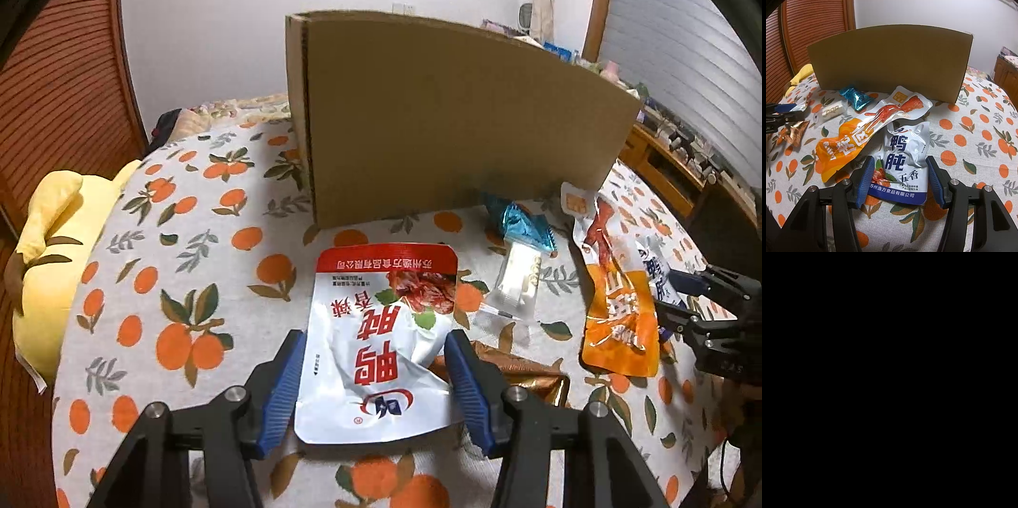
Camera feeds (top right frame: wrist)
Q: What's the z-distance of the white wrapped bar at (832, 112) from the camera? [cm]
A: 17.5 centimeters
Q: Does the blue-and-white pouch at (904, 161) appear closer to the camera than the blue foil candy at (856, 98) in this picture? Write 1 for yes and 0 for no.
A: 1
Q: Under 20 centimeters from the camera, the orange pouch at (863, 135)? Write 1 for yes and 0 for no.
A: 1
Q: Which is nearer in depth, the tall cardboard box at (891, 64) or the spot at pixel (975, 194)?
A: the spot at pixel (975, 194)
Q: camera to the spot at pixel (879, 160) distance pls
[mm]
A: 120 millimeters
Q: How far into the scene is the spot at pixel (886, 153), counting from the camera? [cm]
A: 11.5 centimeters
